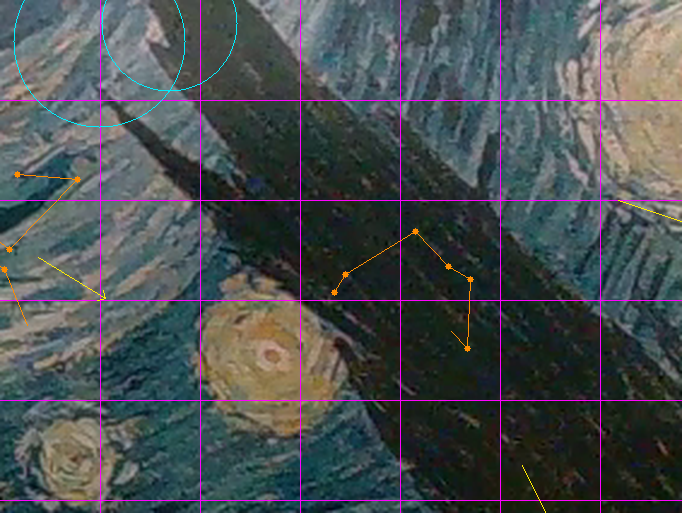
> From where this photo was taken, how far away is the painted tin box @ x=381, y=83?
about 5.9 in
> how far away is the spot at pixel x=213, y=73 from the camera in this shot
about 5.8 in
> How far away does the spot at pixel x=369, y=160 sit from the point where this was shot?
about 5.8 in
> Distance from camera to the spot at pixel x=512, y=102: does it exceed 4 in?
yep
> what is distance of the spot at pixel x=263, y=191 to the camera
about 5.8 in
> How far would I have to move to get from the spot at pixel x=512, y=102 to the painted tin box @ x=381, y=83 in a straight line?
about 0.8 in
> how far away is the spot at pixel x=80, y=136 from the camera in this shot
about 5.7 in
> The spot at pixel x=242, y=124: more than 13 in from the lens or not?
nope
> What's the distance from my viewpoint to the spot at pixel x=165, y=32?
about 5.8 in
